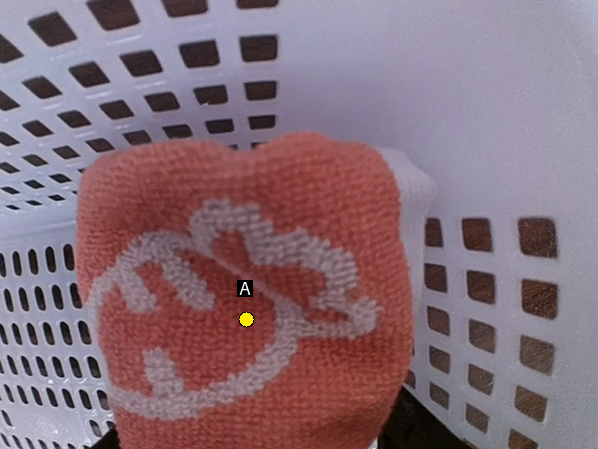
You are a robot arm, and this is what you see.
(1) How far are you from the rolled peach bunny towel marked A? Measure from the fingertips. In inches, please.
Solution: 2.0
